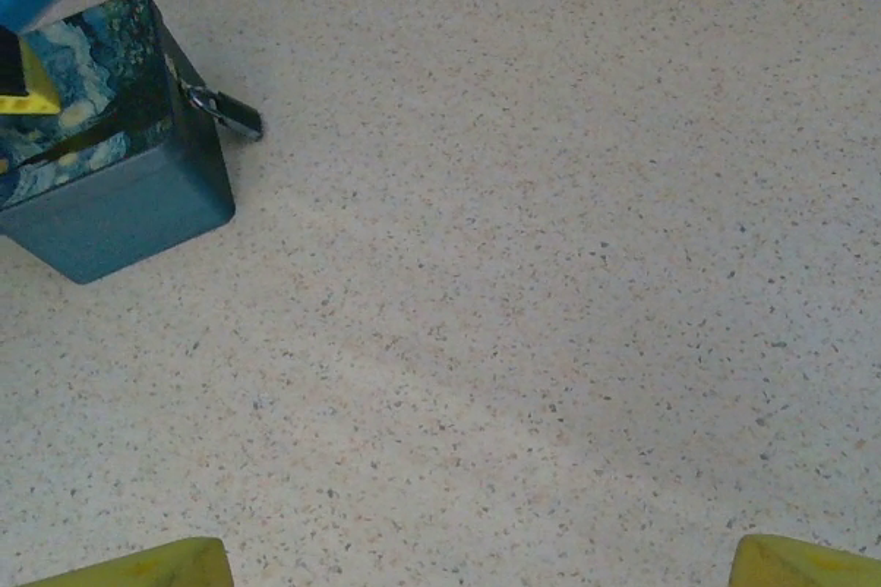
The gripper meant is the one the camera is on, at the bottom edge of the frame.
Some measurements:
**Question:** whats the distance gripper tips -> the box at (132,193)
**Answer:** The gap is 13.9 inches.

